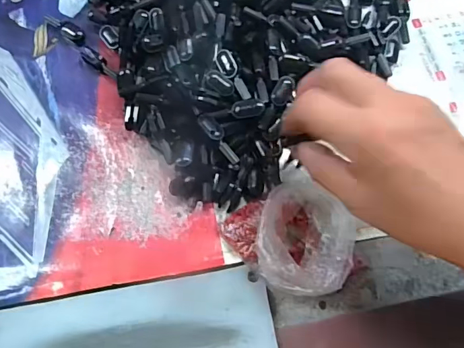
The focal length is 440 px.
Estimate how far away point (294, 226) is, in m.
0.287
